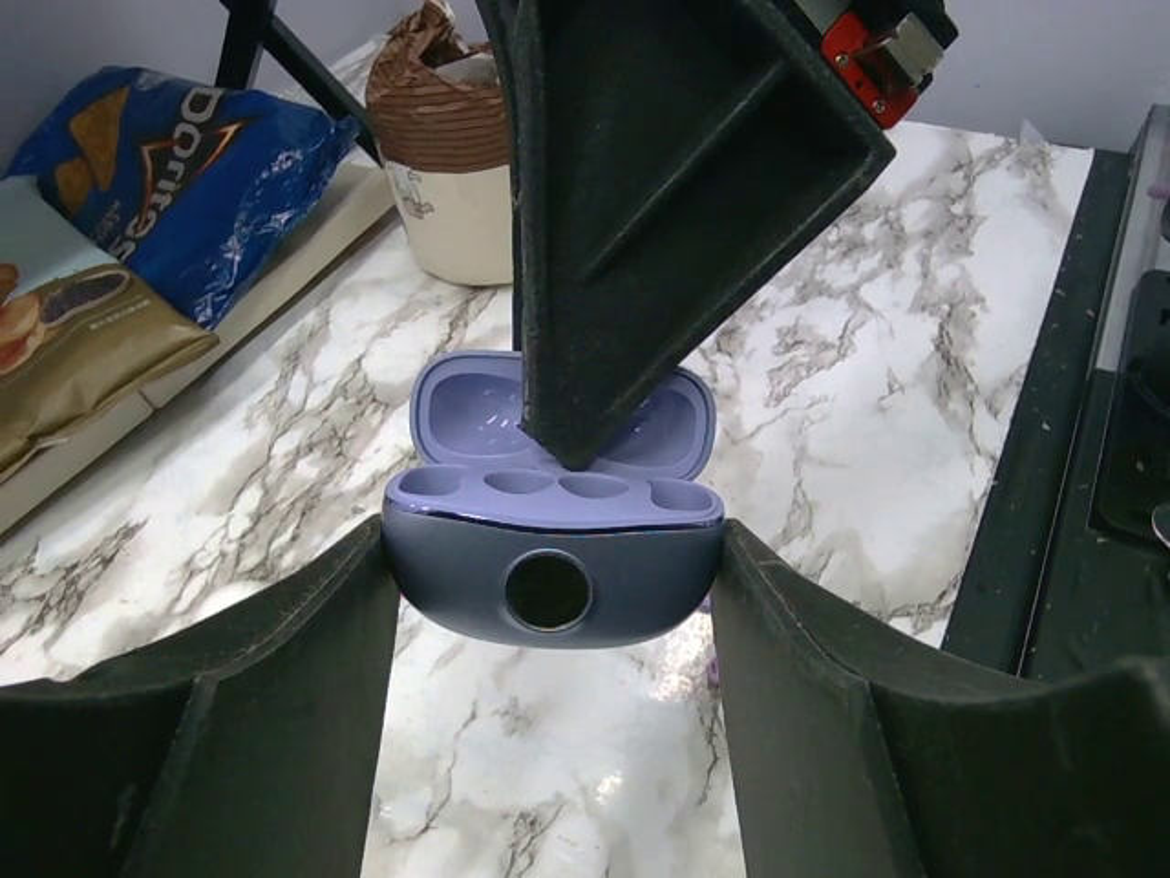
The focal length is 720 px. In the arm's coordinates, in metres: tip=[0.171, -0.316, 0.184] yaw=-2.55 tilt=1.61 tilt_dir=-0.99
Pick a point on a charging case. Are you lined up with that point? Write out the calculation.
Charging case: pixel (549, 522)
Going straight down, the gripper lands at: (559, 537)
Offset right in the image: about 0.002 m
Offset up in the image: about -0.013 m (as if seen from straight overhead; perspective puts the point's pixel above the landing spot)
Image right, in the arm's axes = (cos(yaw), sin(yaw)) = (cos(-2.55), sin(-2.55)) = (-0.830, -0.558)
Image up, in the arm's axes = (-sin(yaw), cos(yaw)) = (0.558, -0.830)
Move = offset right * image right + offset up * image up = 0.002 * (-0.830, -0.558) + (-0.013) * (0.558, -0.830) = (-0.009, 0.010) m
Goal = tip + move = (0.171, -0.316) + (-0.009, 0.010) = (0.162, -0.306) m
Distance to move = sqrt((-0.009)^2 + 0.010^2) = 0.013 m
Lined up (within 0.02 m)? 0.013 < 0.02, so yes
